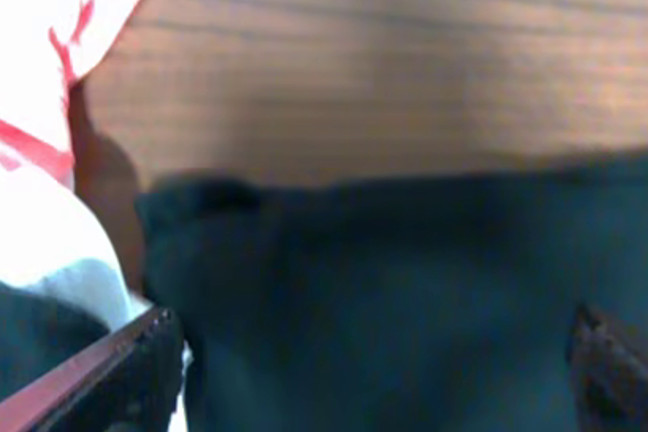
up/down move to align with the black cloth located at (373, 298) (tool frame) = down 4 cm
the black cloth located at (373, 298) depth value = 16 cm
